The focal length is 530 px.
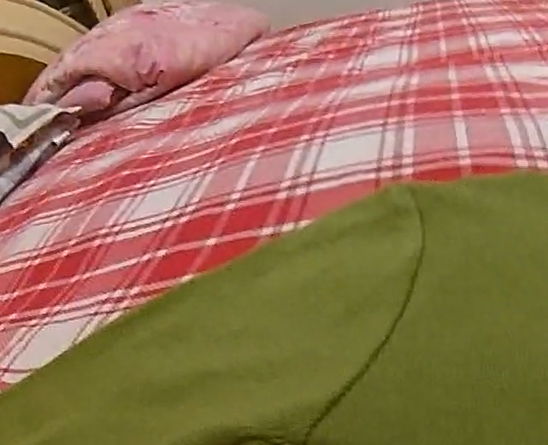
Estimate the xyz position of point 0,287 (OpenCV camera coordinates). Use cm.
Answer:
(-24.9, 4.4, 42.7)

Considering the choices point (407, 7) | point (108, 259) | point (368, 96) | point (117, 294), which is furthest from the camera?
point (407, 7)

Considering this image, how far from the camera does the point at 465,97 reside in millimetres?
417

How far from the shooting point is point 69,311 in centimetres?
32.9

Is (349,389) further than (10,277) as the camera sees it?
No

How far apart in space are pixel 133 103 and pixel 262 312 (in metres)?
0.824

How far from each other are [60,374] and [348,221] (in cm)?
17.3

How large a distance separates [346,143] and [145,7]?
1112 mm

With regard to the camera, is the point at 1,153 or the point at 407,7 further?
the point at 407,7

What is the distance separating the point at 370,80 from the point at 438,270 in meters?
0.375

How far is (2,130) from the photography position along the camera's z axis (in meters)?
0.746

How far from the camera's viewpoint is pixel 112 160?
61.4 cm

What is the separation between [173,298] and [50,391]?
8.0cm

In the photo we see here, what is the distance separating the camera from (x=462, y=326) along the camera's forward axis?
18.3cm

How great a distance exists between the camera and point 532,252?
21.1cm

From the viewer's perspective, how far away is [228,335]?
8.81 inches

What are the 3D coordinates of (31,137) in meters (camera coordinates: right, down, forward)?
(-0.400, -0.159, 0.796)

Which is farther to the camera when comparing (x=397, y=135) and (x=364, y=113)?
(x=364, y=113)

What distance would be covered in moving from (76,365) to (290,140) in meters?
0.256

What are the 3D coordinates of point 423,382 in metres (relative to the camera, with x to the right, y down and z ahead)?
(0.050, 0.053, 0.163)

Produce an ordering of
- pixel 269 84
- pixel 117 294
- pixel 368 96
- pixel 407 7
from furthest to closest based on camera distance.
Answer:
1. pixel 407 7
2. pixel 269 84
3. pixel 368 96
4. pixel 117 294

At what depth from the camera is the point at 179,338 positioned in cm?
23.5

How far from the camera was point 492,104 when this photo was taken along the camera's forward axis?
0.395 metres
